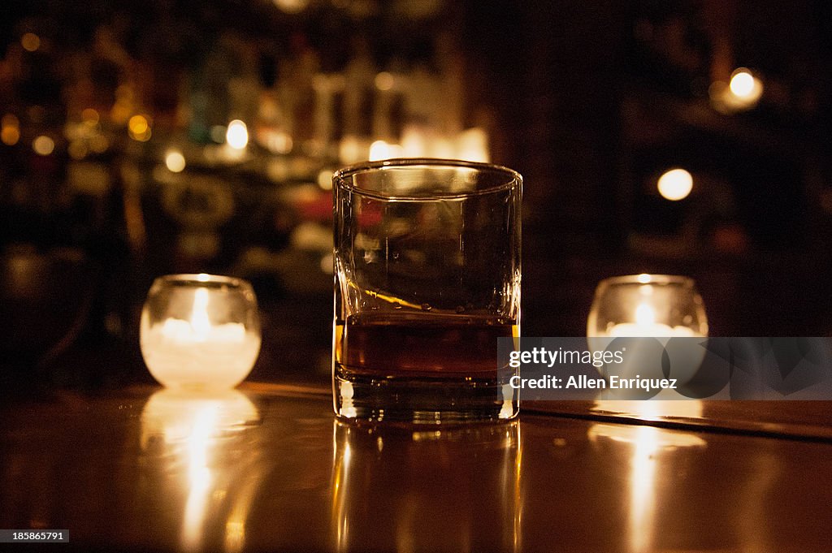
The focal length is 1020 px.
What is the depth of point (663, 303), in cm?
60.5
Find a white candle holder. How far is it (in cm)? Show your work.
Position in the image: (650, 320)
Opposite edges: (595, 291), (703, 358)
Apparent size = √((703 - 595)² + (358 - 291)²) = 127 px
Actual size ≈ 7.5 cm
Depth = focal length · actual size / apparent size = 1020 · 7.5 / 127 = 60.2 cm
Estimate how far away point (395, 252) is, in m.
0.419
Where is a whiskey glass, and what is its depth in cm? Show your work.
Position in the image: (425, 291)
Opposite edges: (418, 421), (430, 162)
Apparent size = √((430 - 418)² + (421 - 162)²) = 259 px
Actual size ≈ 10.7 cm
Depth = focal length · actual size / apparent size = 1020 · 10.7 / 259 = 42.1 cm
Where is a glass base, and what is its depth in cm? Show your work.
Position in the image: (422, 400)
Opposite edges: (335, 396), (517, 402)
Apparent size = √((517 - 335)² + (402 - 396)²) = 182 px
Actual size ≈ 7.5 cm
Depth = focal length · actual size / apparent size = 1020 · 7.5 / 182 = 42.0 cm
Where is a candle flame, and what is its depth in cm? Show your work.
Position in the image: (201, 315)
Opposite edges: (201, 287), (201, 341)
Apparent size = 341 - 287 = 54 px
Actual size ≈ 2.8 cm
Depth = focal length · actual size / apparent size = 1020 · 2.8 / 54 = 52.9 cm
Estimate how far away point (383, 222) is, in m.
0.421
